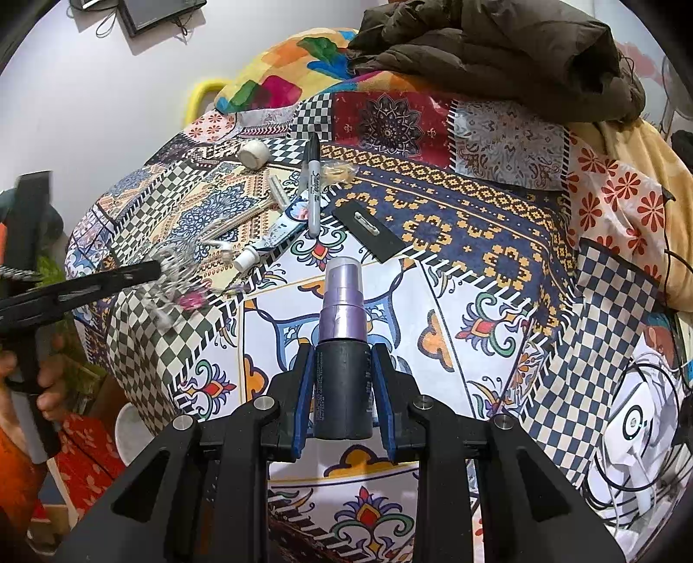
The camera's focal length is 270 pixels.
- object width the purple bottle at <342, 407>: 23 mm
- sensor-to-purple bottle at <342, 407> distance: 98 mm
